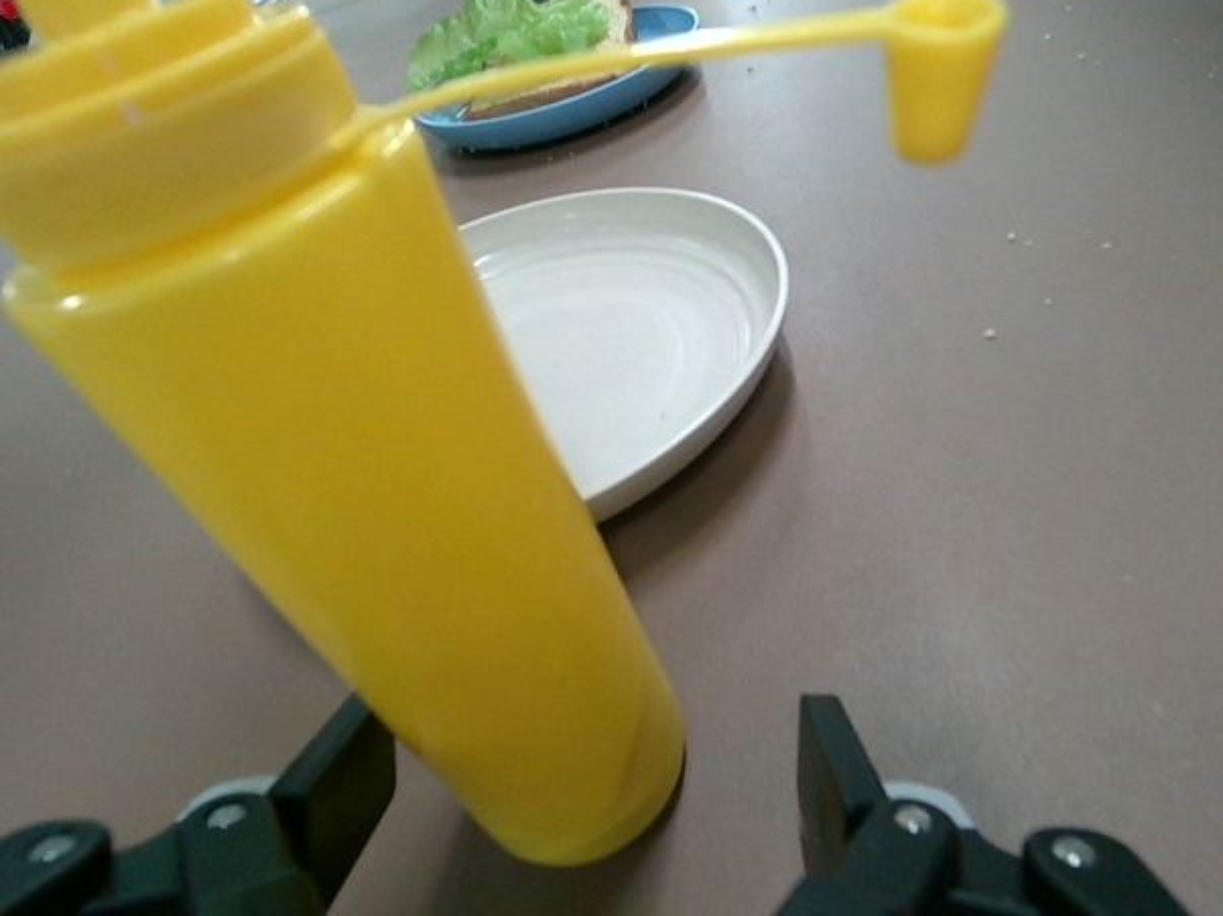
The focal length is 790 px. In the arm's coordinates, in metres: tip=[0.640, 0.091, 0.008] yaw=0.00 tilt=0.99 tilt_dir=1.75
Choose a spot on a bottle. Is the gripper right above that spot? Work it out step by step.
Bottle: pixel (389, 449)
Spot straight below the gripper: (603, 717)
Offset right in the image ≈ 0.006 m (measured in the arm's xy plane; from this camera angle, the point appears left of the landing spot)
Offset up in the image ≈ -0.019 m (measured in the arm's xy plane; from this camera angle, the point appears above the landing spot)
Image right, in the arm's axes = (cos(yaw), sin(yaw)) = (cos(0.00), sin(0.00)) = (1.000, 0.000)
Image up, in the arm's axes = (-sin(yaw), cos(yaw)) = (0.000, 1.000)
Move = offset right × image right + offset up × image up = 0.006 × (1.000, 0.000) + (-0.019) × (0.000, 1.000) = (0.006, -0.019) m
Goal = tip + move = (0.640, 0.091) + (0.006, -0.019) = (0.646, 0.072) m
Length of the move = √(0.006² + (-0.019)²) = 0.01992 m
Lined up (within 0.02 m)? 0.01992 < 0.02, so yes
